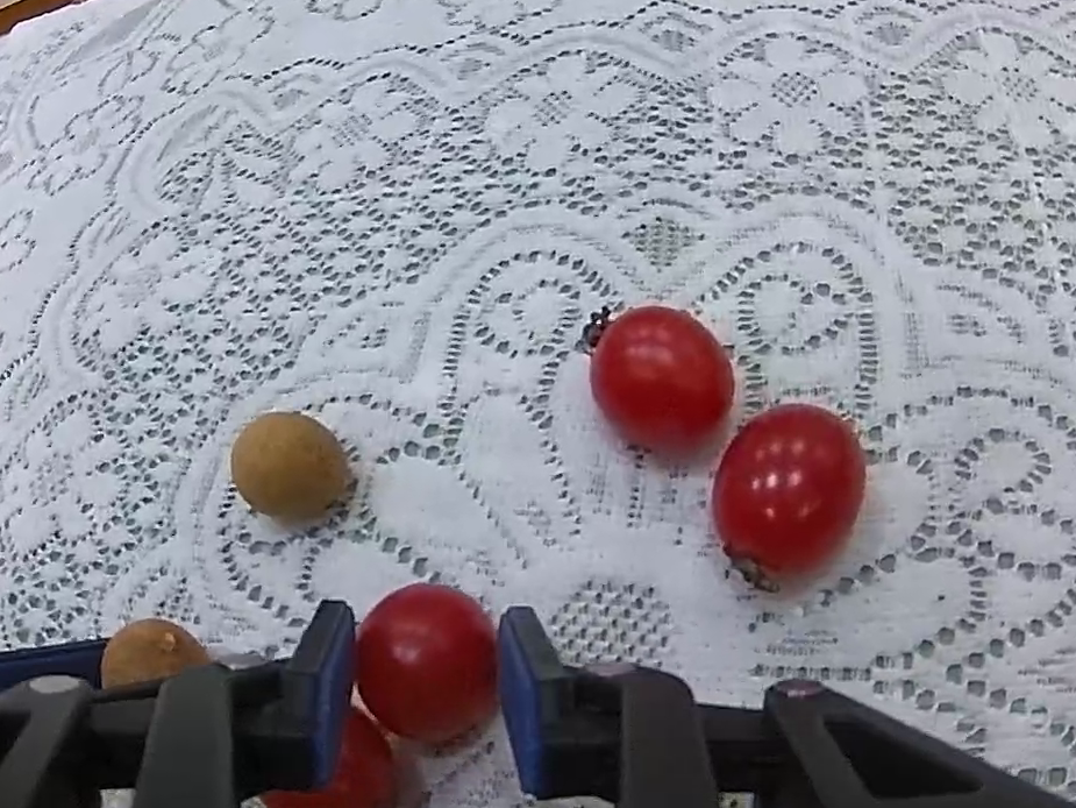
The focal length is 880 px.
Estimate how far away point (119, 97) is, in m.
0.389
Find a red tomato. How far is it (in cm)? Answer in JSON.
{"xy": [426, 644], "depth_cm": 14.4}
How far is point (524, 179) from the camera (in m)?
0.258
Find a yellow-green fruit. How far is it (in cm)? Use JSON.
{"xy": [290, 470], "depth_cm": 20.4}
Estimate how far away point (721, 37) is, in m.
0.265
